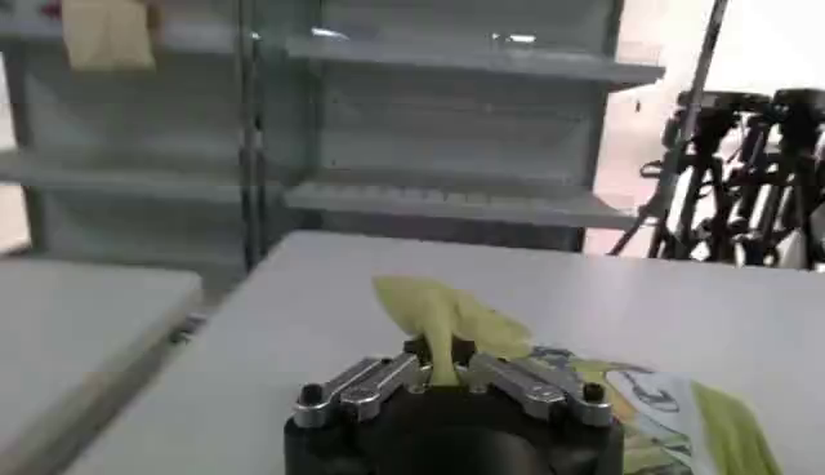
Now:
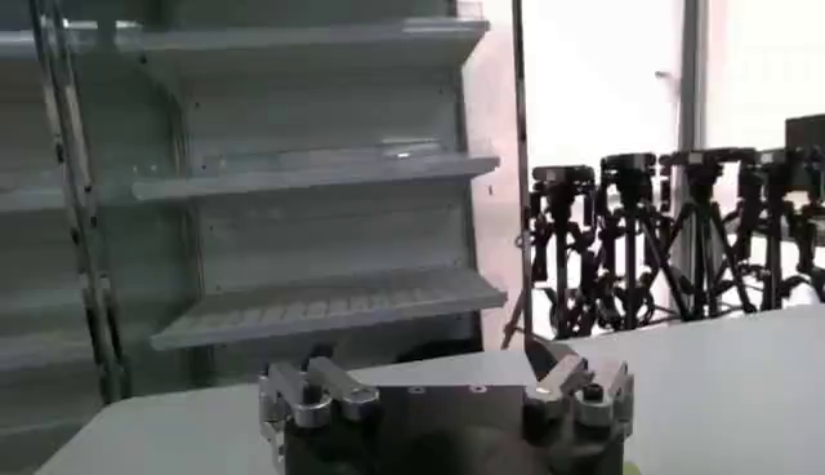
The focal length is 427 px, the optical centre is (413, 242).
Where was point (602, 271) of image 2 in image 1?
[735, 218]
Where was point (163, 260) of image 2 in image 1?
[295, 124]
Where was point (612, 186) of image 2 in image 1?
[776, 126]
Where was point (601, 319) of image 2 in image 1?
hidden
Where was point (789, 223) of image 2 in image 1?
out of view
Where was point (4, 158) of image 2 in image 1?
[158, 0]
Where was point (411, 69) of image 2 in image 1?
out of view
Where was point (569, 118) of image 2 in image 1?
[735, 39]
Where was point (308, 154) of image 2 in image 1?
[444, 38]
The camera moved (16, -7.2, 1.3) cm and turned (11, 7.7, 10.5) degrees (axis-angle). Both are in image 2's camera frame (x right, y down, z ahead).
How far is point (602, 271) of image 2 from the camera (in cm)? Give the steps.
Same point in image 1: (735, 218)
Lens distortion: small
Corrected for the turn = (735, 218) rotated by (-11, -7.7, -10.5) degrees = (650, 250)
Parallax in x = 650 - 602 = 48 px
Pixels from centre = 650 - 413 = 237 px
Depth = (focal length * move right - pixels from centre * move ahead) / parallax = (427 * 16 - 237 * 1.3) / 48 = (6832 - 308.1) / 48 = 6523.9 / 48 = 135.9 cm
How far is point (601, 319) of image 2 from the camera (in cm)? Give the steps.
Same point in image 1: hidden, so can't triangulate
Estimated depth ≈ 140.8 cm
